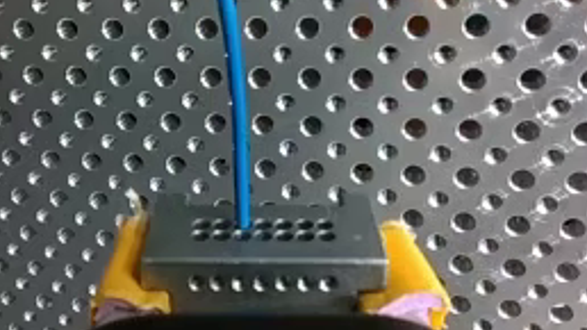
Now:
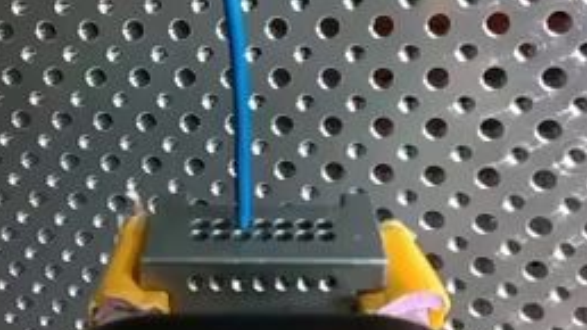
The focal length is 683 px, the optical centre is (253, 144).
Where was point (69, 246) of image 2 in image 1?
[51, 243]
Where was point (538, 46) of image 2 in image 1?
[516, 48]
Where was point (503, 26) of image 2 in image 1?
[482, 28]
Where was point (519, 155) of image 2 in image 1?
[498, 156]
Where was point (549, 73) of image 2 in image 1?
[527, 75]
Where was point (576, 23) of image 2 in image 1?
[555, 26]
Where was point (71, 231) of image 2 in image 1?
[53, 228]
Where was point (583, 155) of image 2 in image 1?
[561, 156]
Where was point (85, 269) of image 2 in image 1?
[67, 266]
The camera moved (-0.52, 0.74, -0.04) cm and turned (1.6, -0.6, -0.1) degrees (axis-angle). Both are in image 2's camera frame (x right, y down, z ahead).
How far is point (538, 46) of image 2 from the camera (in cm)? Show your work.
Same point in image 1: (516, 48)
Lens distortion: small
Corrected for the turn = (516, 48) rotated by (-1.6, 0.6, 0.1) degrees = (523, 67)
Disparity in y = 67 − 46 = 21 px
Pixels from centre = 67 − 144 = -77 px
Depth = (focal length × move down − pixels from centre × move ahead) / disparity = (683 × 0.74 − (-77) × (-0.04)) / 21 = (505.42 − 3.08) / 21 = 502.34 / 21 = 23.9 cm
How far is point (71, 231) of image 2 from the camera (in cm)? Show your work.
Same point in image 1: (53, 228)
Lens distortion: small
Corrected for the turn = (53, 228) rotated by (-1.6, 0.6, 0.1) degrees = (60, 247)
Disparity in y = 247 − 231 = 16 px
Pixels from centre = 247 − 144 = 103 px
Depth = (focal length × move down − pixels from centre × move ahead) / disparity = (683 × 0.74 − 103 × (-0.04)) / 16 = (505.42 − (-4.12)) / 16 = 509.54 / 16 = 31.8 cm
